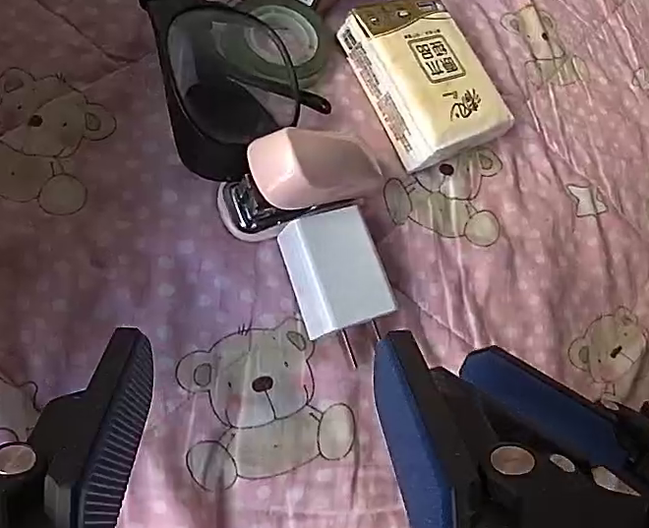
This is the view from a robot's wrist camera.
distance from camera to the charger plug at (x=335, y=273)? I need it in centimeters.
21.3

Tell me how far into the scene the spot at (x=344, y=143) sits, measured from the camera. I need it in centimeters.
21.0

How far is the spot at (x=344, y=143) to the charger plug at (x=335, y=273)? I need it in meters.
0.046

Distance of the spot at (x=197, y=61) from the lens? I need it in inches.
8.5

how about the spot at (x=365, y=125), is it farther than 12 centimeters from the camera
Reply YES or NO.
YES

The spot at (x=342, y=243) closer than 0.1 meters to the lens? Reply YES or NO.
NO

